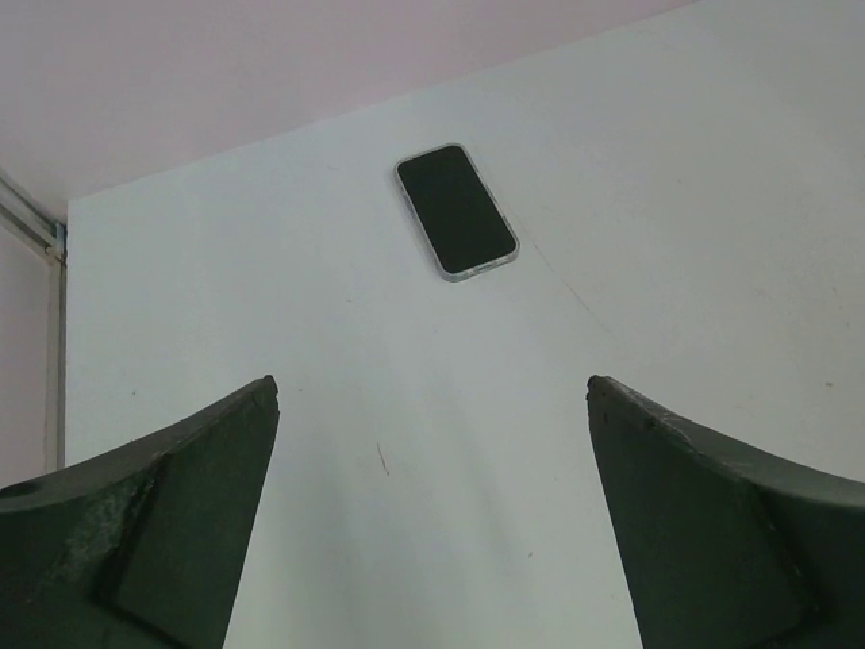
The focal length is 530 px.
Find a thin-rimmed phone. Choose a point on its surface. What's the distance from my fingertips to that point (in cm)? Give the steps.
Where the fingertips would meet: at (430, 391), depth ~ 14.9 cm
Thin-rimmed phone: at (457, 210), depth ~ 49.6 cm
Ahead = object depth - fingertip depth = 49.6 - 14.9 = 34.7 cm
Right of the fingertips ~ 2.1 cm
Down from the fingertips ~ -12.9 cm
Distance = sqrt(ahead**2 + right**2 + down**2) = sqrt(34.7**2 + 2.1**2 + (-12.9)**2) = 37.1 cm
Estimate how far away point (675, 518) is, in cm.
9.6
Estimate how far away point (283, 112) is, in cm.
54.9
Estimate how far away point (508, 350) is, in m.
0.428
